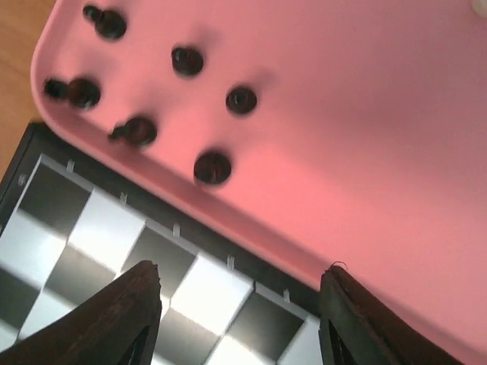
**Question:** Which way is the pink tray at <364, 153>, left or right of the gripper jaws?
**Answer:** Pretty sure it's right.

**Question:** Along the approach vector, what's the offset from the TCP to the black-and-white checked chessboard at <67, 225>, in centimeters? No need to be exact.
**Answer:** About 6 centimeters, forward only.

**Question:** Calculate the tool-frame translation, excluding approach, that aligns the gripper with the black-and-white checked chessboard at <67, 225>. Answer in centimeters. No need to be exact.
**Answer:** Move the gripper 9 centimeters left and 3 centimeters down.

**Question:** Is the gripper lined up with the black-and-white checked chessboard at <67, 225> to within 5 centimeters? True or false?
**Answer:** False

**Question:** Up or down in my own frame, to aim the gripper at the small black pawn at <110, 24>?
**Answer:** To aim directly at the small black pawn at <110, 24>, the end effector must shift, in its own frame, up.

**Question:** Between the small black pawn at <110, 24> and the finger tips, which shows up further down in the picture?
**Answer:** In the picture, the finger tips appear further down.

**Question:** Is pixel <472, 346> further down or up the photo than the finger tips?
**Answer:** In the photo, pixel <472, 346> appears further down.

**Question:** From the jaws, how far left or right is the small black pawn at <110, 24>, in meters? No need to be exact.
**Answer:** Roughly 0.07 meters left.

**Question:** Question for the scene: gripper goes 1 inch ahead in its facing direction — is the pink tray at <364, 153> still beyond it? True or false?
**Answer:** True

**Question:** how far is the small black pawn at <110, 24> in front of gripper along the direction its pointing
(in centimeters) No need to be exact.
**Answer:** The small black pawn at <110, 24>: 10 centimeters.

